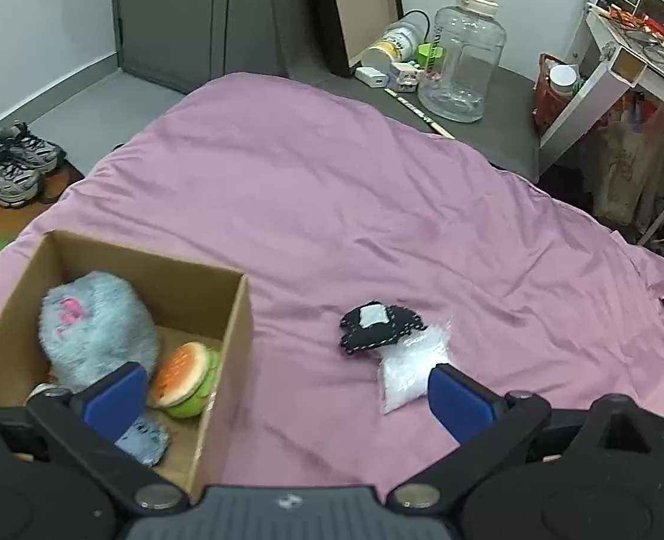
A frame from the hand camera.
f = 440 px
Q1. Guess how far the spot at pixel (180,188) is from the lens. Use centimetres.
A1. 44.2 centimetres

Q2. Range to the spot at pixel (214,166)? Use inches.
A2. 18.4 inches

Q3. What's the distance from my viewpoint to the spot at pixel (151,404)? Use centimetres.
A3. 29.7 centimetres

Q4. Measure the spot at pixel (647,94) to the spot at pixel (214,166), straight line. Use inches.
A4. 33.2 inches

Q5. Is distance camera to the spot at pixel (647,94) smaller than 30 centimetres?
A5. No

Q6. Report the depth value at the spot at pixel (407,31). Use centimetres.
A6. 79.2 centimetres

